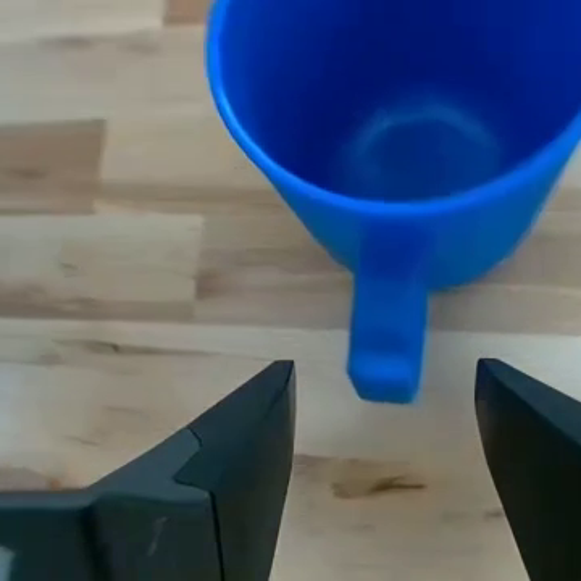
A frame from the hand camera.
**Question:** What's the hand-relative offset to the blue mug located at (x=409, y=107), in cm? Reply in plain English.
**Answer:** To get to the blue mug located at (x=409, y=107): 1.3 centimeters to the right, 5.2 centimeters up and 11.0 centimeters forward.

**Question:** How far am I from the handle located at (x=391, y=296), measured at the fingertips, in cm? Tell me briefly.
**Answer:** Estimated at 2.2 centimeters.

